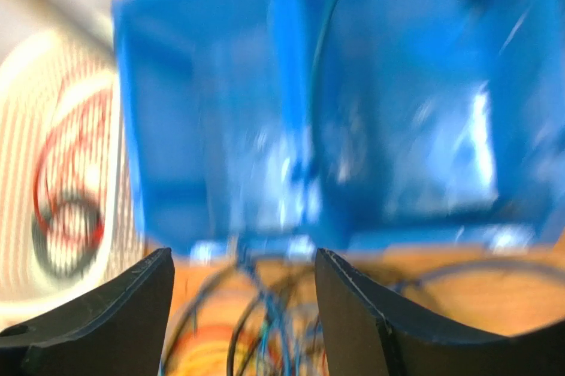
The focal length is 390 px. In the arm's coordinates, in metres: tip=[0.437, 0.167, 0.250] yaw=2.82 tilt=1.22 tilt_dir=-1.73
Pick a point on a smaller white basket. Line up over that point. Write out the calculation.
Smaller white basket: at (12, 292)
Where the gripper would land: (354, 301)
Gap right in the picture ≈ -0.408 m
Gap up in the picture ≈ 0.025 m
Picture right, in the arm's axes = (cos(yaw), sin(yaw)) = (cos(2.82), sin(2.82)) = (-0.949, 0.316)
Picture up, in the arm's axes = (-sin(yaw), cos(yaw)) = (-0.316, -0.949)
Move = gap right × picture right + gap up × picture up = -0.408 × (-0.949, 0.316) + 0.025 × (-0.316, -0.949) = (0.379, -0.153) m
Target = tip + move = (0.437, 0.167) + (0.379, -0.153) = (0.816, 0.014) m
Length of the move = √(0.379² + (-0.153)²) = 0.409 m
Lined up to begin with (within 0.02 m)? 0.409 ≥ 0.02, so no
